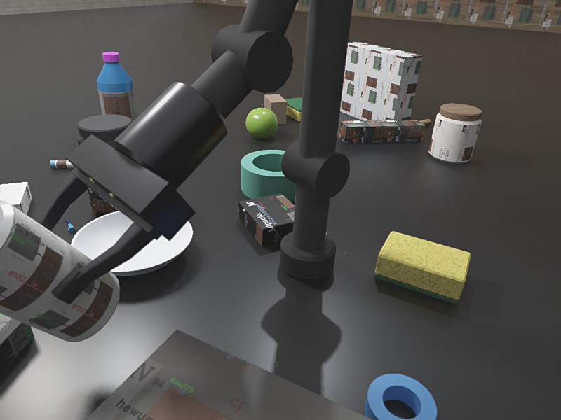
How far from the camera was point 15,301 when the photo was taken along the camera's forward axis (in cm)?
28.8

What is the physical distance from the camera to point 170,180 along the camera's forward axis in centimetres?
34.2

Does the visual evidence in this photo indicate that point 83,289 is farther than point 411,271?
No

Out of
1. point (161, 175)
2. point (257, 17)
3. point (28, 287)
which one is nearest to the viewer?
point (28, 287)

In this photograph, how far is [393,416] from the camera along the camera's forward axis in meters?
0.342

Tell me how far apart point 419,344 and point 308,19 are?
0.342m

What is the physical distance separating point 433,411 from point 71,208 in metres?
0.560

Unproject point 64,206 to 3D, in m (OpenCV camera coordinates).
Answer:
(-0.188, -0.003, 0.367)

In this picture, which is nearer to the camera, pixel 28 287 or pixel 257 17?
pixel 28 287

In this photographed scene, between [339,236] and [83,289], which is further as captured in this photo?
[339,236]

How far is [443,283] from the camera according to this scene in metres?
0.486

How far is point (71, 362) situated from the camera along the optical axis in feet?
1.307

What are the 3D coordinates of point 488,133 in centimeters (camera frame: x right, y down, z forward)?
(51.5, -19.0, 104.6)

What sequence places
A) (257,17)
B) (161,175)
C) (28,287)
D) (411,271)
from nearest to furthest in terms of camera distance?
(28,287) < (161,175) < (257,17) < (411,271)

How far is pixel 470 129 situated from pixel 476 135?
0.028 m

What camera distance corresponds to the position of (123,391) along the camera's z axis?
0.961 ft

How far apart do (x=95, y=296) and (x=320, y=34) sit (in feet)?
0.991

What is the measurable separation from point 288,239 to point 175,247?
0.488ft

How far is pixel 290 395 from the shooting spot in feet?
0.971

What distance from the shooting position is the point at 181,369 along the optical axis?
1.019ft

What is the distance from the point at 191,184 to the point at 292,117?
1.451 ft

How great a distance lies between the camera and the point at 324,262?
508 millimetres

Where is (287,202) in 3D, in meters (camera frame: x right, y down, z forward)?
(0.010, -0.011, 0.629)
